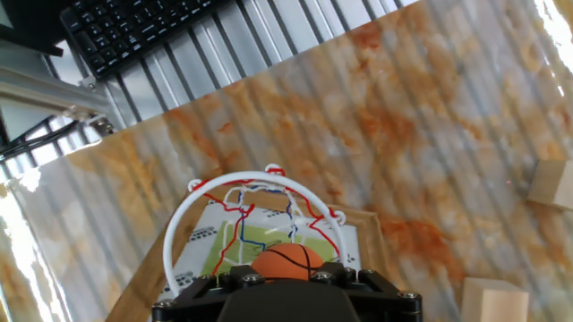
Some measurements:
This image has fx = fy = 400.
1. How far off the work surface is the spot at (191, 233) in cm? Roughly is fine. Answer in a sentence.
The spot at (191, 233) is 10 centimetres above the work surface.
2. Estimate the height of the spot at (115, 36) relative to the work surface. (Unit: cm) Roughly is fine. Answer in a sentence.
Measured up from the work surface, the spot at (115, 36) is at 2 centimetres.
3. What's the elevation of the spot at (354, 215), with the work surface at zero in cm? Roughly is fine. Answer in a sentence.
Measured up from the work surface, the spot at (354, 215) is at 2 centimetres.
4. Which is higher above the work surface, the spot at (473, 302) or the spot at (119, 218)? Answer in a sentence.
Of the spot at (473, 302) and the spot at (119, 218), the spot at (473, 302) is higher.
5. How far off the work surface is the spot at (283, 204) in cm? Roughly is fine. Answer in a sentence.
The spot at (283, 204) is 2 centimetres above the work surface.
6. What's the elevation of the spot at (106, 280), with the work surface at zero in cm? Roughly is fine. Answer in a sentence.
The spot at (106, 280) is 0 centimetres above the work surface.
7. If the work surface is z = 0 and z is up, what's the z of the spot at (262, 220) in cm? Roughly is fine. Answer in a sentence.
The spot at (262, 220) is 5 centimetres above the work surface.
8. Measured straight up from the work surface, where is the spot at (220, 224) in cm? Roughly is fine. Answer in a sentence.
The spot at (220, 224) is 8 centimetres above the work surface.
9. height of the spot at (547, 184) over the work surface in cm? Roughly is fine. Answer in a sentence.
Measured up from the work surface, the spot at (547, 184) is at 3 centimetres.
